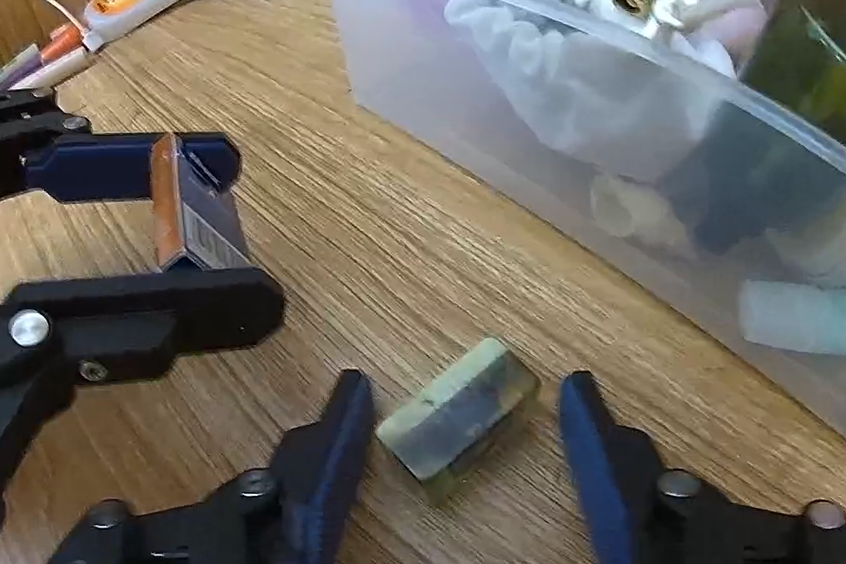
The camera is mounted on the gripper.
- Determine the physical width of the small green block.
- around 1.9 cm
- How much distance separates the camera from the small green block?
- around 10.0 cm
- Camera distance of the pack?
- around 9.6 cm
